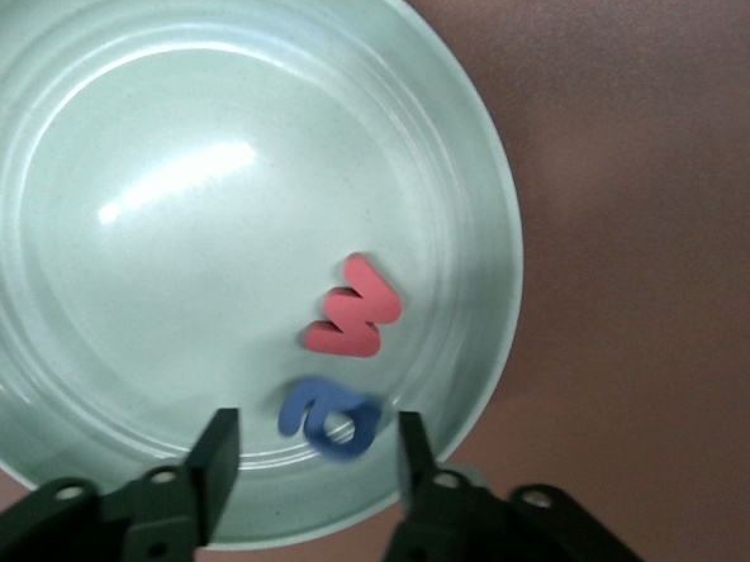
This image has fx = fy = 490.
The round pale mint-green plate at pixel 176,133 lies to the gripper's left.
